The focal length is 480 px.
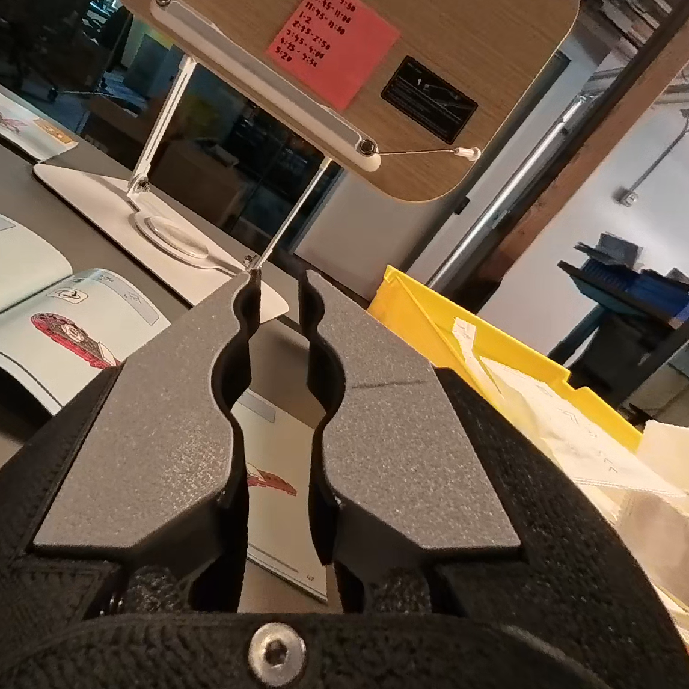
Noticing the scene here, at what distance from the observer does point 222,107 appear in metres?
4.294

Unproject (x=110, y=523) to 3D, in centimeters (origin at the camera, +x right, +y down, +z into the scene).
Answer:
(-3.3, 2.5, 6.5)

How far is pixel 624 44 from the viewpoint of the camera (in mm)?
3807

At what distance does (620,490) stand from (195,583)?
0.774 ft

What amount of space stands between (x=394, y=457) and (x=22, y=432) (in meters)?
0.158

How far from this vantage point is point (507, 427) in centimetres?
8.8

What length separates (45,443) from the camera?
0.075m

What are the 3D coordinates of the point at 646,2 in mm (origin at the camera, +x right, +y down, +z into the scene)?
(1700, -1987, 2937)

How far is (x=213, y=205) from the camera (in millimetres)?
2660

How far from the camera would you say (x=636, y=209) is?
16.241ft

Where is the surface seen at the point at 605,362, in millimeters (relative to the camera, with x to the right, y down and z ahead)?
(1224, 70, 2544)

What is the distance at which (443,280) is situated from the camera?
439.3cm

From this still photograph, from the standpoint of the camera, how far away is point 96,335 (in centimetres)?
21.9

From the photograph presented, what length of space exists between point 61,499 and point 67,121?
3.893 meters

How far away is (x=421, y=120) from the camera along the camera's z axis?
15.34 inches
